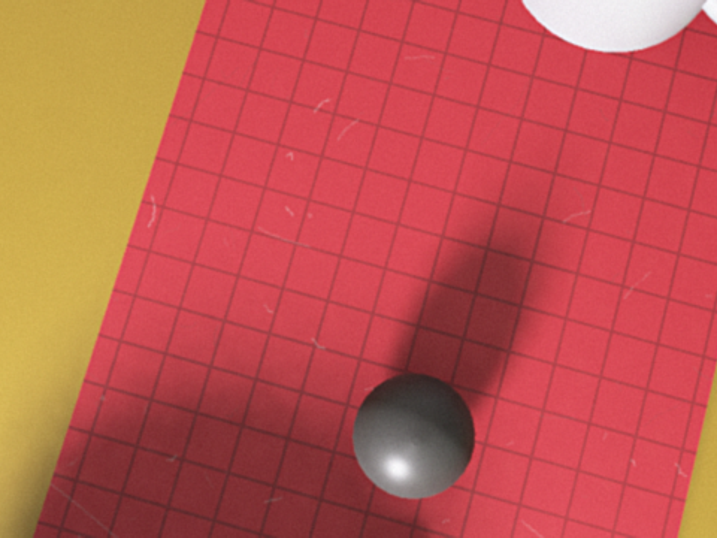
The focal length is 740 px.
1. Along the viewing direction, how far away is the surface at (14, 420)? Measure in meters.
0.287
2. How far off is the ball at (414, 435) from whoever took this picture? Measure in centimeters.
23.7
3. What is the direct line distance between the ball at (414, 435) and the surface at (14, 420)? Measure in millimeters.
158
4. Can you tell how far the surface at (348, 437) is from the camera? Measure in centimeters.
27.9
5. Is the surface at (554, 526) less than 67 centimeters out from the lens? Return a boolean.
True
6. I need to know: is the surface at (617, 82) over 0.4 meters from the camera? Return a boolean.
False
